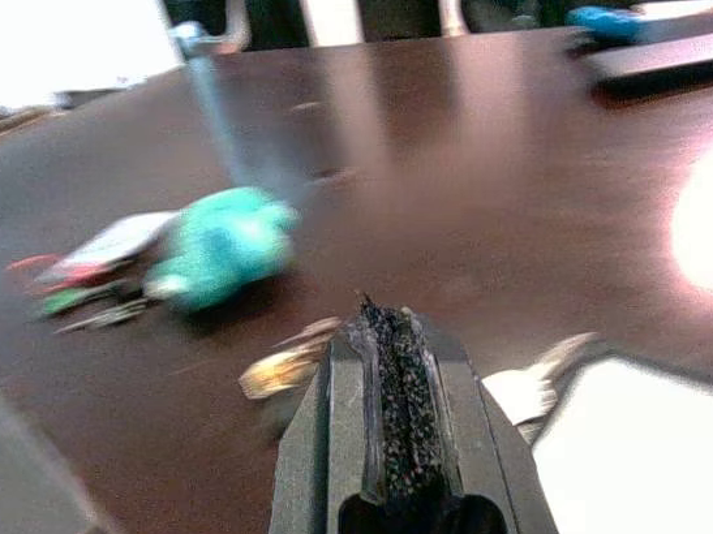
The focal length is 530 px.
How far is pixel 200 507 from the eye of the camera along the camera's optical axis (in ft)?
0.62

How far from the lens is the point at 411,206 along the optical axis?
0.34m

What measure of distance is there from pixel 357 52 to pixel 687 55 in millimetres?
526

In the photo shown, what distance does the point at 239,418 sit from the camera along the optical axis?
0.22 m

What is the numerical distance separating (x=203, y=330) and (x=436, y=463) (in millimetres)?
222

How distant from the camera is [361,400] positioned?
0.260 feet

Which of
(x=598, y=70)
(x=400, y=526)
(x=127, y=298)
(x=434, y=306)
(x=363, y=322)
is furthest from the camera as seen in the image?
(x=598, y=70)

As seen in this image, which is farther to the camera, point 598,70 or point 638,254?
point 598,70

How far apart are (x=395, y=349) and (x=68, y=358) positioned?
0.26 metres

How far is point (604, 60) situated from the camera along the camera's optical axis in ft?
1.54

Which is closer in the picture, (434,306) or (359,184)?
(434,306)

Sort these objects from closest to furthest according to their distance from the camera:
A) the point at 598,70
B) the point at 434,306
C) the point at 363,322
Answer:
the point at 363,322
the point at 434,306
the point at 598,70

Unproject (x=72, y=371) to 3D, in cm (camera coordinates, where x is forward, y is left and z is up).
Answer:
(27.6, 15.1, -5.6)

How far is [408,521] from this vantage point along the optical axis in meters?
0.07

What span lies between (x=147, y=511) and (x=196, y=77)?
2.941 ft

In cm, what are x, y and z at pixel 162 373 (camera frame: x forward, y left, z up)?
(25.4, 9.4, -5.1)

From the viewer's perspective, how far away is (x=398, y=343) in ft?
0.30

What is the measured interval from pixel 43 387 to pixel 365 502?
0.866 ft

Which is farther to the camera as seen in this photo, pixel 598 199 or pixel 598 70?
pixel 598 70

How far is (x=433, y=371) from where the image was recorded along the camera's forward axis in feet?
0.28

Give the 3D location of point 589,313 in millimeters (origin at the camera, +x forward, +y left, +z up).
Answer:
(224, -97, -19)

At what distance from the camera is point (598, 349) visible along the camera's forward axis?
0.21 m

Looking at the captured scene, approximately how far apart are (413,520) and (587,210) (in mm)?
260
